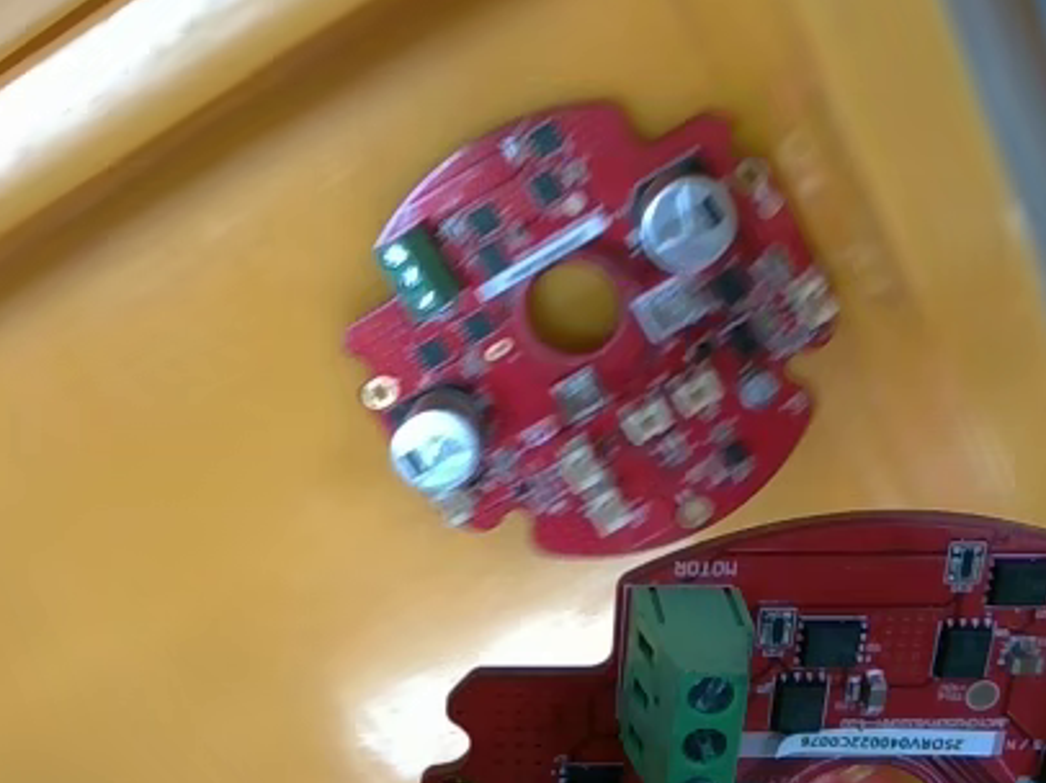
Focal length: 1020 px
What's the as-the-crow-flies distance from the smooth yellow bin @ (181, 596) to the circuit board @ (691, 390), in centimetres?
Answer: 12.5 centimetres
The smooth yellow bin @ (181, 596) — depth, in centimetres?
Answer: 23.1 centimetres
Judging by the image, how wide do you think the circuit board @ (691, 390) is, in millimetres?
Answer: 86 millimetres
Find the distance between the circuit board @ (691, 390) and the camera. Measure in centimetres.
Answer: 19.9 centimetres
